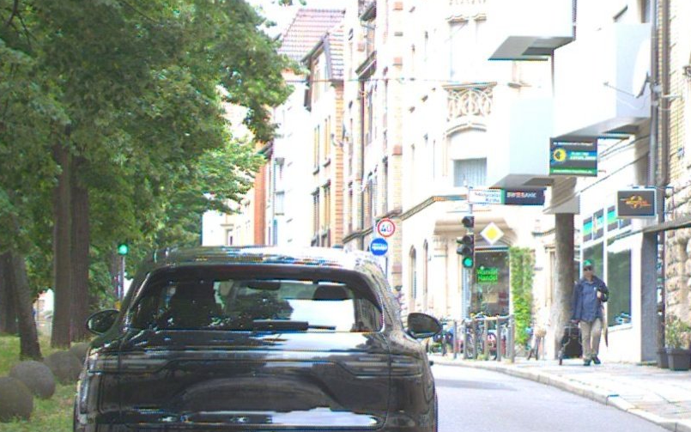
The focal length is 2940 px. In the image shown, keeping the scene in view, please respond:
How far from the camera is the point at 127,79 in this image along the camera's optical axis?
3365 cm

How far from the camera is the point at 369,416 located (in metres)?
14.8

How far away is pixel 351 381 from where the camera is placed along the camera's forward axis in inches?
584

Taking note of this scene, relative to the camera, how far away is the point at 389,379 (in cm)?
1487

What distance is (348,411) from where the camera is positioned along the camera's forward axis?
14.7 m

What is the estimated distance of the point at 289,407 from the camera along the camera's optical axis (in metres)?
14.8

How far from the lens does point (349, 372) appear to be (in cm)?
1487

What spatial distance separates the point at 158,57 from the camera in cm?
3244

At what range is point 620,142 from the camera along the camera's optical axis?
2273 inches

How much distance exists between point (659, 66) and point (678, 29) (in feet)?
2.39

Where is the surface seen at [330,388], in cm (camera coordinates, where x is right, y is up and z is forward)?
(-8, -86, 1479)

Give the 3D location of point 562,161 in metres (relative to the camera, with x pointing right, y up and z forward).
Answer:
(4.58, 1.13, 62.10)

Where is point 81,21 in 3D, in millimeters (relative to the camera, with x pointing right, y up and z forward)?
(-3133, 2300, 35219)
